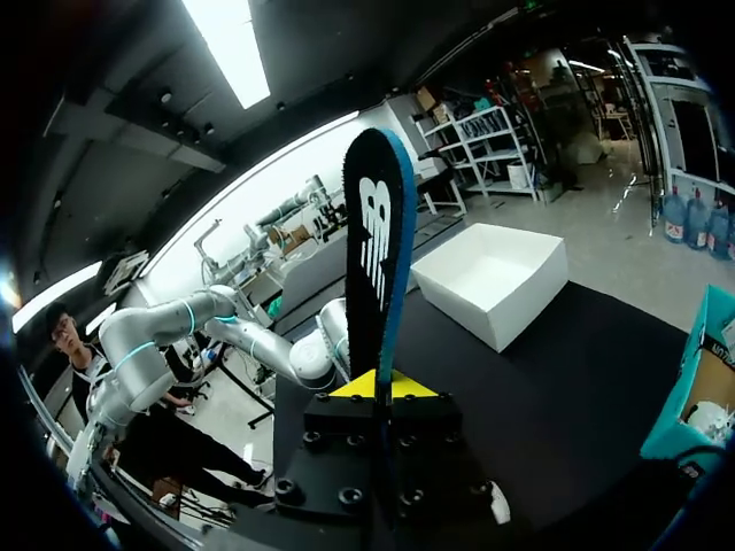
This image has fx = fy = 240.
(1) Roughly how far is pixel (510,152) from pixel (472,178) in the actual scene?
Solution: They're about 1.36 m apart.
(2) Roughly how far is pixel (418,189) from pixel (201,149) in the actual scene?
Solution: They're about 3.40 m apart.
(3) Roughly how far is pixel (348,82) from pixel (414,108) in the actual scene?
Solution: They're about 1.48 m apart.
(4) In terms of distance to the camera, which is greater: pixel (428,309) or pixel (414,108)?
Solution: Pixel (414,108), it's more distant.
